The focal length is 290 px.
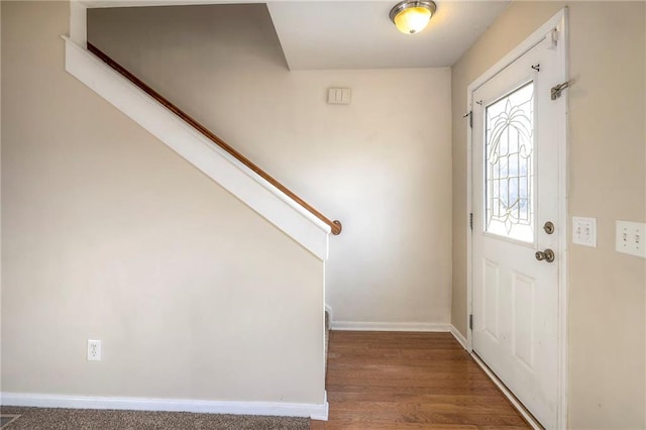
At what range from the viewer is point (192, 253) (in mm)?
1508

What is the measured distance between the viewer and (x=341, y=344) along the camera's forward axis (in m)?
2.25

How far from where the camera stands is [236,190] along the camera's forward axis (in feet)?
4.80

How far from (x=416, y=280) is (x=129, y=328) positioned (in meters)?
2.07

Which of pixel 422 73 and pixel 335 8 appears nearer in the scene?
pixel 335 8

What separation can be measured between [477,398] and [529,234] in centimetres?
98

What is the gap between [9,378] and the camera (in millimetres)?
1570

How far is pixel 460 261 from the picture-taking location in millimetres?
2289

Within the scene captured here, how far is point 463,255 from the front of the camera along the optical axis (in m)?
2.23

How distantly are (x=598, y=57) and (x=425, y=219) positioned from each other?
4.97 feet

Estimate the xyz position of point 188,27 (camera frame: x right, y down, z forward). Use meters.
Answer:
(-1.17, -1.62, 2.49)

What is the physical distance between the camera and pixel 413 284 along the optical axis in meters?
2.48

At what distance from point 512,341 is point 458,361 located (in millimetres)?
490

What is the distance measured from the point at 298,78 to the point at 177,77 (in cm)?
106

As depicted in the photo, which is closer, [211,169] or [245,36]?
[211,169]

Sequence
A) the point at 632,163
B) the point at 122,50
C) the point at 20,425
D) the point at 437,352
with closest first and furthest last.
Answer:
the point at 632,163 < the point at 20,425 < the point at 437,352 < the point at 122,50

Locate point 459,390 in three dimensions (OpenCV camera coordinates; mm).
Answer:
(819, 1048, 1721)

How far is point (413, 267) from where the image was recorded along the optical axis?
248cm

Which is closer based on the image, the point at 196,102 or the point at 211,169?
the point at 211,169

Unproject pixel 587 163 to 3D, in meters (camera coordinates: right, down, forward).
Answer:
(1.06, -0.21, 1.16)

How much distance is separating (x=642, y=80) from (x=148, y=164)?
2053 millimetres

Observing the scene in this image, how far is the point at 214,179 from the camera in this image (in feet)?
4.83

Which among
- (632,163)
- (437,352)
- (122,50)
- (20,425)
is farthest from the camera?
(122,50)
